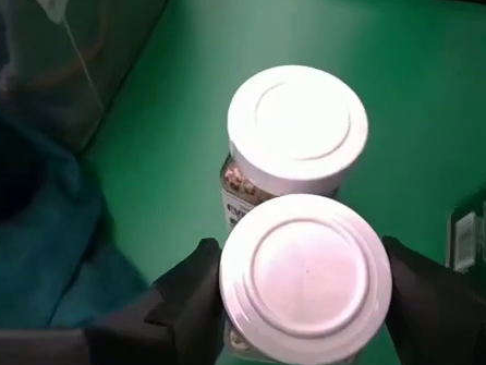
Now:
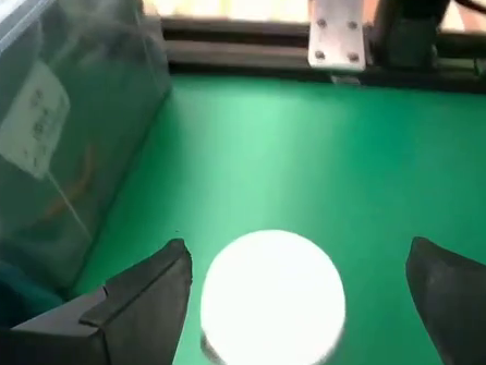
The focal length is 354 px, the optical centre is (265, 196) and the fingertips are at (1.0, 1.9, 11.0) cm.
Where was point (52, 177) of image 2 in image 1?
[68, 27]
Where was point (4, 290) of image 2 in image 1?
[19, 141]
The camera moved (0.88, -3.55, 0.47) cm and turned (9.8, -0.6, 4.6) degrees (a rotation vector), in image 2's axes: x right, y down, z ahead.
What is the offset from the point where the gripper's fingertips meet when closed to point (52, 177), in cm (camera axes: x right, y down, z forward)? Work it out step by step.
Match in image 1: (68, 27)
Lens distortion: small
Corrected for the turn = (68, 27) rotated by (-9.8, 0.6, -4.6) degrees = (75, 112)
Shift in y = 112 - 177 = -65 px
Pixels from centre = 112 - 196 = -84 px
Depth = (focal length * move down - pixels from centre * move ahead) / shift = (354 * (-3.55) - (-84) * 0.47) / (-65) = (-1256.7 - (-39.48)) / (-65) = -1217.22 / (-65) = 18.7 cm
Right of the camera = (x - centre x) * depth / focal length = (52 - 265) * 18.7 / 354 = -11.3 cm
Down from the camera = (y - centre y) * depth / focal length = (177 - 196) * 18.7 / 354 = -1.0 cm
From the fingertips = (right, down, depth) - fingertips = (-11.3, -1.0, 18.7) - (1.0, 1.9, 11.0) = (-12.3, -2.9, 7.7) cm
Between the fingers? no
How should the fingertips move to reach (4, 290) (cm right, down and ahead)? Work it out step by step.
Match in image 1: (19, 141)
Lens distortion: small
Corrected for the turn = (19, 141) rotated by (-9.8, 0.6, -4.6) degrees = (25, 222)
Shift in y = 222 - 290 = -68 px
Pixels from centre = 222 - 196 = 26 px
Depth = (focal length * move down - pixels from centre * move ahead) / shift = (354 * (-3.55) - 26 * 0.47) / (-68) = (-1256.7 - 12.22) / (-68) = -1268.92 / (-68) = 18.7 cm
Right of the camera ≈ -14.0 cm
Down from the camera ≈ 5.0 cm
From the fingertips = (right, down, depth) - fingertips = (-14.0, 5.0, 18.7) - (1.0, 1.9, 11.0) = (-15.0, 3.1, 7.7) cm
Between the fingers? no
